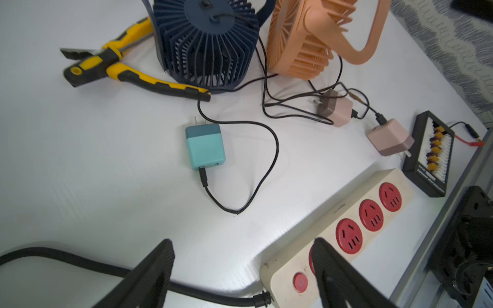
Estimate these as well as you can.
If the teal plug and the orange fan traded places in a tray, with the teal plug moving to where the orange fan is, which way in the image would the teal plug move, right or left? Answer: right
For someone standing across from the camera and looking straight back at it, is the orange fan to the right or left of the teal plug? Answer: left
